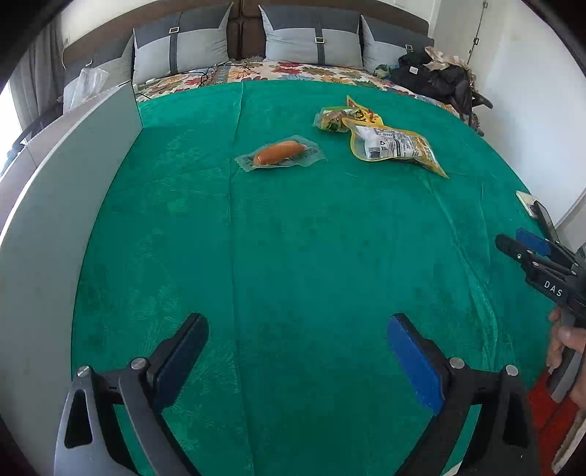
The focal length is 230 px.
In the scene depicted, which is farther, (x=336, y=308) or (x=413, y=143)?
(x=413, y=143)

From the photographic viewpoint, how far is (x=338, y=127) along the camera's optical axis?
10.57 inches

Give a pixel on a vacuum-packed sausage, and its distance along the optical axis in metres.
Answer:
[280,154], 0.223 metres

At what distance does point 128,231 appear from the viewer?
0.569 feet

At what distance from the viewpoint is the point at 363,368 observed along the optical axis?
132 millimetres

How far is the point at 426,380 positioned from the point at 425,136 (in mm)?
430

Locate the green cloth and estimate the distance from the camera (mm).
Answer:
(293, 238), 183 mm

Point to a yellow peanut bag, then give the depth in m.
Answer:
[394, 147], 0.252 m

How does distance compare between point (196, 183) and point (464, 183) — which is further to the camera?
point (464, 183)

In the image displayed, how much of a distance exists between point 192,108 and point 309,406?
18.20 inches

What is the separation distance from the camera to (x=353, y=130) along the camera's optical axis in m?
0.255

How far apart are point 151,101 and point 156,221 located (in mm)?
430

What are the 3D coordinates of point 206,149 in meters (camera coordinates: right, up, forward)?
(-0.112, 0.127, 0.245)

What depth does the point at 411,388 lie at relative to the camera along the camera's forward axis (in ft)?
0.405

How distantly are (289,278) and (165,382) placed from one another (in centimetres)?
11.4

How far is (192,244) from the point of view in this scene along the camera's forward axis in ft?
0.565

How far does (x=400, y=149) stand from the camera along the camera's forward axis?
251mm

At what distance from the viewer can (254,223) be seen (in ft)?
0.616

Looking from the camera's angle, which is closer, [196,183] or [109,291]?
[109,291]

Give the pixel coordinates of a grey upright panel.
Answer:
[73, 190]

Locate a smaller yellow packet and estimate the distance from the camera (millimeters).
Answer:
(341, 117), 273 millimeters

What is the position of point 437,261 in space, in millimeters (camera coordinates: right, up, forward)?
(134, -10, 183)
